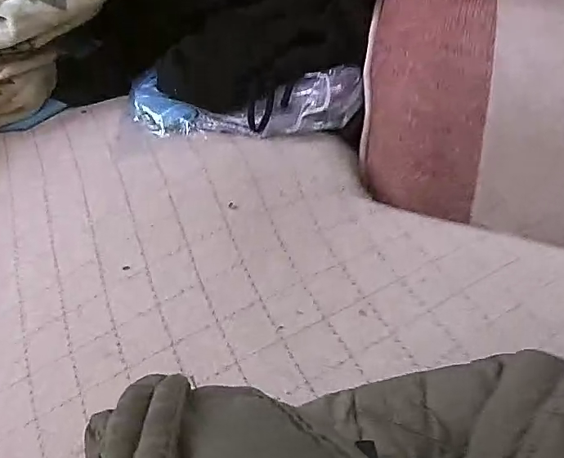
* **farther item, point (x=210, y=119) vs point (x=382, y=240):** Point (x=210, y=119)
* **which farther point (x=96, y=59) vs point (x=557, y=289):** Point (x=96, y=59)
* **lens-to-point (x=49, y=4) distance:** 17 inches
* **point (x=127, y=283) depth value:** 14 inches
* **3D distance between point (x=96, y=59) and point (x=557, y=289):** 21 inches
